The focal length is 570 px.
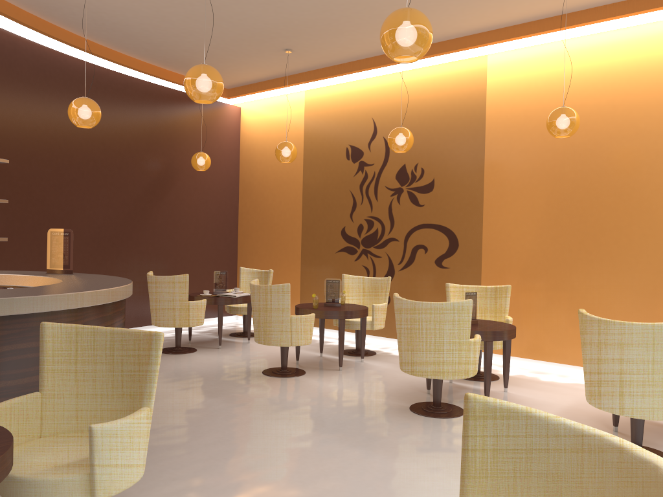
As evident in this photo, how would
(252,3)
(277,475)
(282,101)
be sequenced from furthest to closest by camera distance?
(282,101), (252,3), (277,475)

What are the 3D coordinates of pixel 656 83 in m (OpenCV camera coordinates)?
(3.44, -1.75, 6.09)

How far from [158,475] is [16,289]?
150cm

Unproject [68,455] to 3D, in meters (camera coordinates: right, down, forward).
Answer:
(-1.18, 0.94, 2.59)

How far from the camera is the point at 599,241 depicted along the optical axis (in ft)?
21.1

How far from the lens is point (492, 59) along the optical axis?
7237 mm

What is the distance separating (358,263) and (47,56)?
4.93 m

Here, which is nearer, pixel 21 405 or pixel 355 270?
pixel 21 405

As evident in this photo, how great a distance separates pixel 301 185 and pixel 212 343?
2.93 m

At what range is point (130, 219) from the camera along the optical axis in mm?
8440

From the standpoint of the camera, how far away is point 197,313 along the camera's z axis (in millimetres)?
7195

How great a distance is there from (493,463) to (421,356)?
312 cm

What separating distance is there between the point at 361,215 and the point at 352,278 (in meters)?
1.11

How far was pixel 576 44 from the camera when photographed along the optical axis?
21.7ft

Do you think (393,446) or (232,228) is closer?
(393,446)

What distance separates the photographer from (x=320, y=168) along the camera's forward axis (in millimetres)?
9013

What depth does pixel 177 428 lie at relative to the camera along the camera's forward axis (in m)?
4.40

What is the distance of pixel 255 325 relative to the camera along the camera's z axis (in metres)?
6.15

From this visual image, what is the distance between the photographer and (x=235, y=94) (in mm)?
9625

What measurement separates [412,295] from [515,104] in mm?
2820

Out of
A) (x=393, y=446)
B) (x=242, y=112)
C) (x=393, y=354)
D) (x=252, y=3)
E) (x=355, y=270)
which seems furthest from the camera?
(x=242, y=112)

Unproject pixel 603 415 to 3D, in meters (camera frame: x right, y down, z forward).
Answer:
(2.38, 1.46, 5.02)

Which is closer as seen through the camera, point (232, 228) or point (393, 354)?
point (393, 354)
